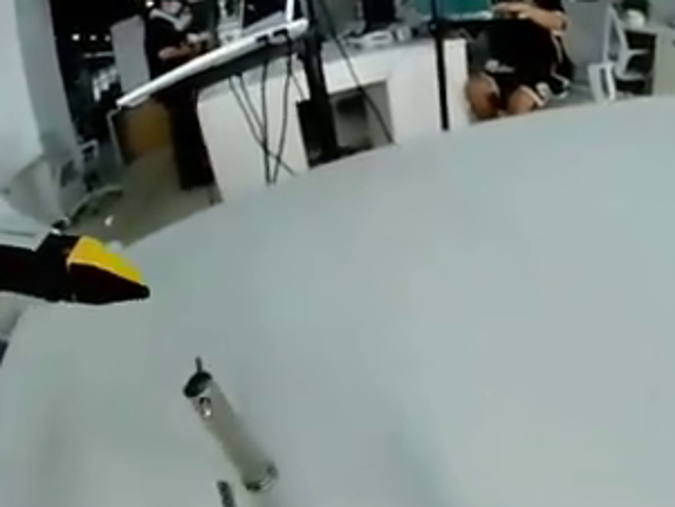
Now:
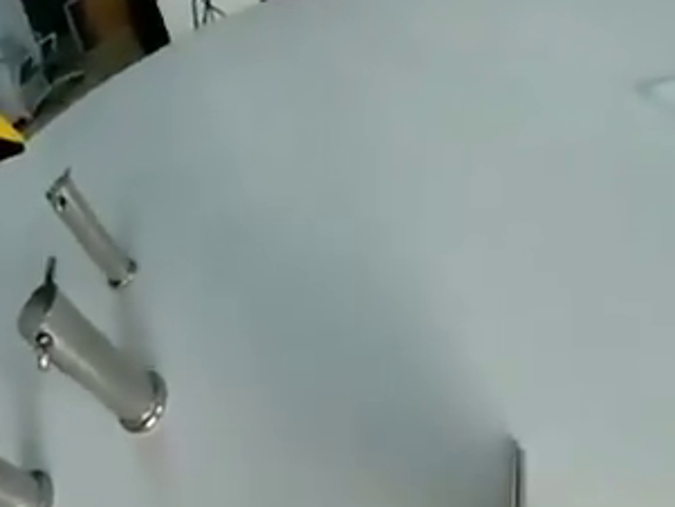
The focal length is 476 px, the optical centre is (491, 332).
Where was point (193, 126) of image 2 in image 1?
[287, 305]
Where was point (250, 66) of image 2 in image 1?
[332, 240]
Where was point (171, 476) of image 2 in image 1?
out of view
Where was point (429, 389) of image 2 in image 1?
out of view
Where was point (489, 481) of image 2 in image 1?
out of view
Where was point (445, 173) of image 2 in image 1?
[579, 384]
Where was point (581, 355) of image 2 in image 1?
out of view
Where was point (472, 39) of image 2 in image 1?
[555, 228]
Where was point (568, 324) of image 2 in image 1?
out of view
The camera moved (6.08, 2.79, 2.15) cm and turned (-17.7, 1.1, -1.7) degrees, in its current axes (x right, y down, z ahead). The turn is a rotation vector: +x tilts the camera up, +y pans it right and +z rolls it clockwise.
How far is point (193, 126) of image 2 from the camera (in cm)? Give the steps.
Match in image 1: (287, 305)
Lens distortion: too large to triangulate
Estimated depth ≈ 25.2 cm
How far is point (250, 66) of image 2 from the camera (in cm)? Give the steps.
Match in image 1: (332, 240)
Lens distortion: too large to triangulate
Estimated depth ≈ 29.8 cm
